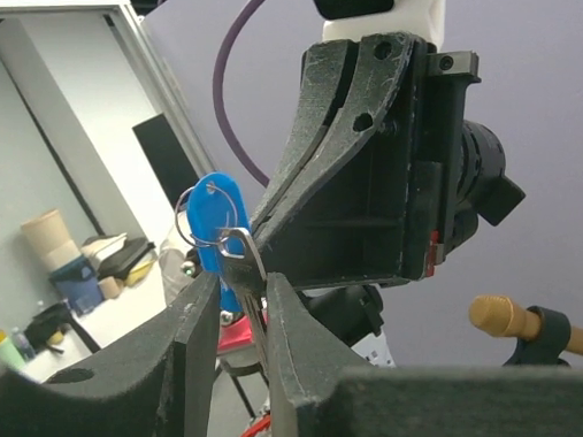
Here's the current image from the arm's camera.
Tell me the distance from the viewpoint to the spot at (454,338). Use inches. 34.7 in
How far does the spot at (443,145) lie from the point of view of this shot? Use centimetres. 21.6 cm
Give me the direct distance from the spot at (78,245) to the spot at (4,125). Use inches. 34.1 in
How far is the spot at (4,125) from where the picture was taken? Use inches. 116.5 in
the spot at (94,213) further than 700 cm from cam no
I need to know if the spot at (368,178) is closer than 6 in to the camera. no
